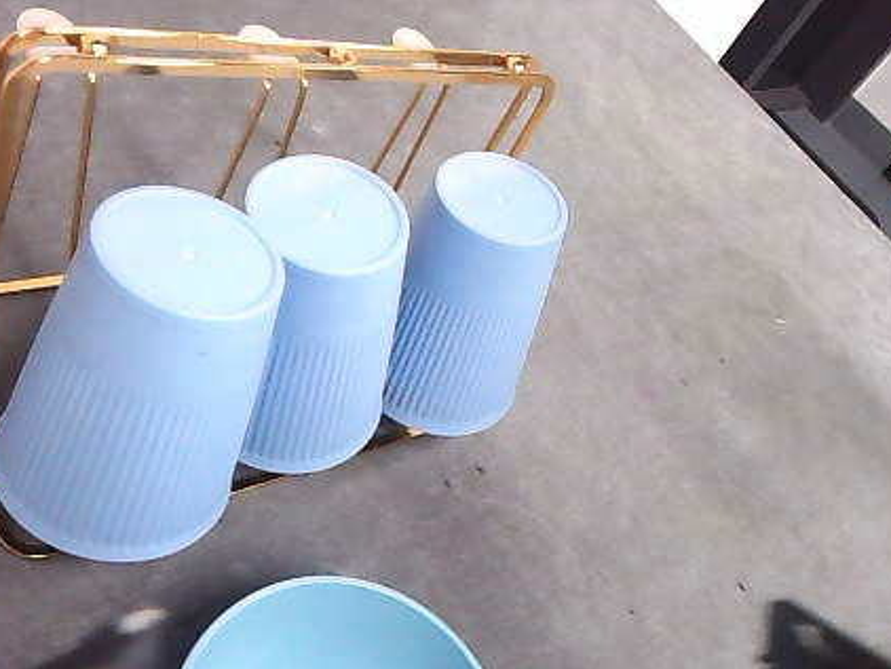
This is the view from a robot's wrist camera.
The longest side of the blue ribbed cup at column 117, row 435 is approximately 12.6 centimetres.
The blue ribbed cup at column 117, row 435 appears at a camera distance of 29.1 centimetres.
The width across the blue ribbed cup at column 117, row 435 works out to 6.6 centimetres.
